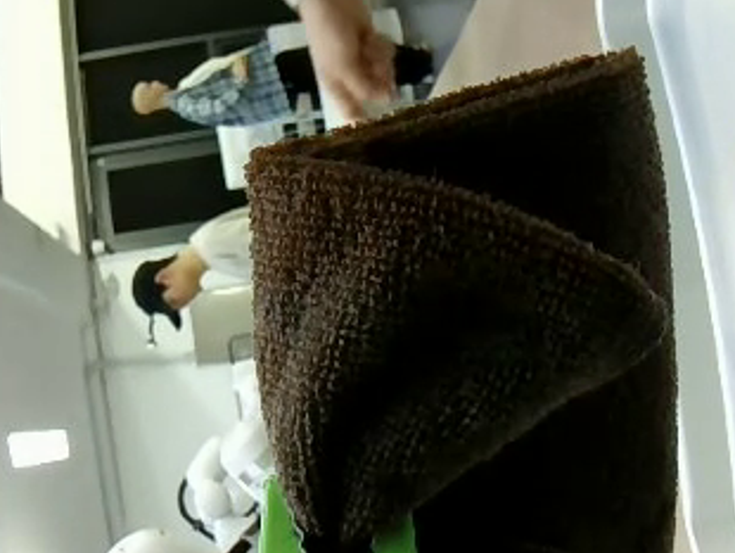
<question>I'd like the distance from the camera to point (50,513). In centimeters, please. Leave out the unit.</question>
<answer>428.3</answer>
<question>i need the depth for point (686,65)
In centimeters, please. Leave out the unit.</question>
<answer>43.0</answer>
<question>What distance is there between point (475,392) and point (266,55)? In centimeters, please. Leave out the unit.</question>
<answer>461.5</answer>
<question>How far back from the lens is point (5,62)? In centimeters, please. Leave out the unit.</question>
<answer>520.0</answer>
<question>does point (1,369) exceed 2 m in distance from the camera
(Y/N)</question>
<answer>Y</answer>
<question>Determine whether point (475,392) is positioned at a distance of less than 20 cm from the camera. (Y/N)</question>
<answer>Y</answer>
